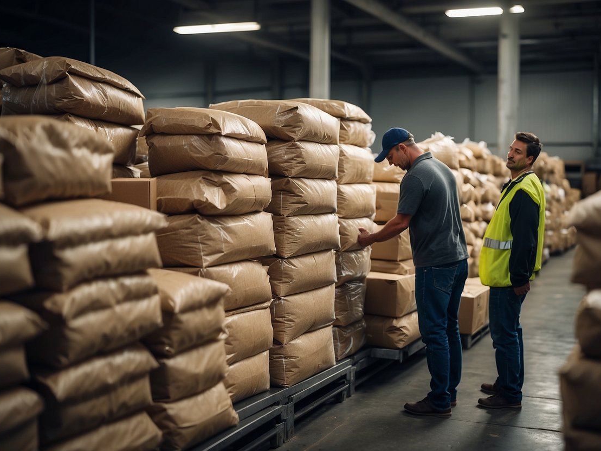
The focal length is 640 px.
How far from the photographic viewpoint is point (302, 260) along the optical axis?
3721 mm

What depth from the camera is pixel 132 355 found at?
2.33 metres

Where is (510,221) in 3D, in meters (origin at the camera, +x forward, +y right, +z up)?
(3.96, 1.30, 0.03)

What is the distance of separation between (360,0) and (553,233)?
5.97 m

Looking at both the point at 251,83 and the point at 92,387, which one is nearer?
the point at 92,387

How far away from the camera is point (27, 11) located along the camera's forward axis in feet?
39.2

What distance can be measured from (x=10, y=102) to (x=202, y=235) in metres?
1.08

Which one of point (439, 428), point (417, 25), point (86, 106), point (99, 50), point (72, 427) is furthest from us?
point (99, 50)

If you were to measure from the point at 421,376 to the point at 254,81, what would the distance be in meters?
14.6

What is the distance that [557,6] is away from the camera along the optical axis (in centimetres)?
1329

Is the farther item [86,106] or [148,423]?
[86,106]

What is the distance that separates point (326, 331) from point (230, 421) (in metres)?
1.27

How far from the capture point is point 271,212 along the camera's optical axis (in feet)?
12.1

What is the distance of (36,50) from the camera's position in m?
14.1

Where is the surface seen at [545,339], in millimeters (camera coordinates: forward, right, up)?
(6129, 2338, -1087)

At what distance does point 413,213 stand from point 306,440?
4.76ft

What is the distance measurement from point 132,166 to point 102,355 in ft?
4.64

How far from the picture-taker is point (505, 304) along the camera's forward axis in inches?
157

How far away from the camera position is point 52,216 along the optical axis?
6.67 ft

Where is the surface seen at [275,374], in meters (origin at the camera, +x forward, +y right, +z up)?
(3.57, -0.14, -0.83)

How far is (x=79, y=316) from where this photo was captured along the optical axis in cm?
211

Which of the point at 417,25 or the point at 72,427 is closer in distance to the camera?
the point at 72,427

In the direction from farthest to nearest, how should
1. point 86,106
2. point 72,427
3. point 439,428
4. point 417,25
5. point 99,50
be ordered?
point 99,50
point 417,25
point 439,428
point 86,106
point 72,427
